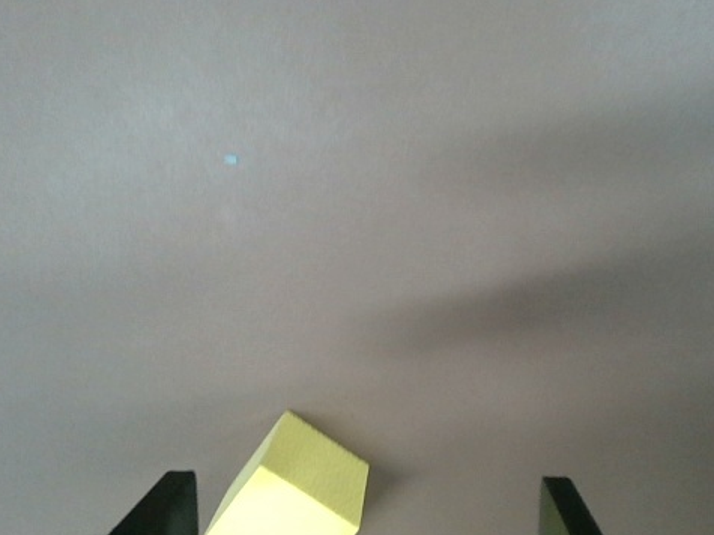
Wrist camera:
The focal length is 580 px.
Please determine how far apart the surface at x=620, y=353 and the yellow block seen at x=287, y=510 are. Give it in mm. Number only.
197

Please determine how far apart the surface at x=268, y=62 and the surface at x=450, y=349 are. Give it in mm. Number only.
179

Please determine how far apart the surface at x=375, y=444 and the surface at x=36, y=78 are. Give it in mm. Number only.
268

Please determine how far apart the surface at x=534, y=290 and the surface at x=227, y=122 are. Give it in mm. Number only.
185

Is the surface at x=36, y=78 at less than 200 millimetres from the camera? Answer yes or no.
no

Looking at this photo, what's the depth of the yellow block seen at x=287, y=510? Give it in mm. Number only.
290

